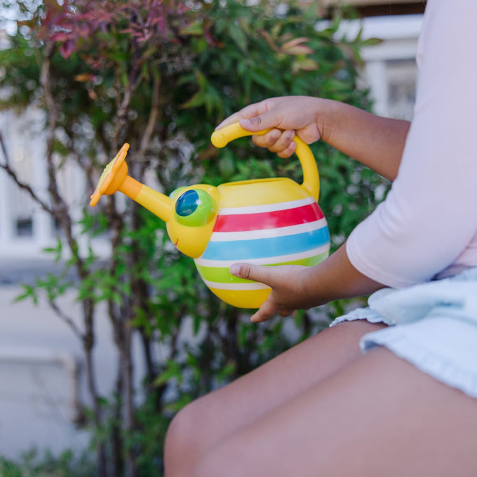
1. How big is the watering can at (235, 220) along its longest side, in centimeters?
25.5 centimetres
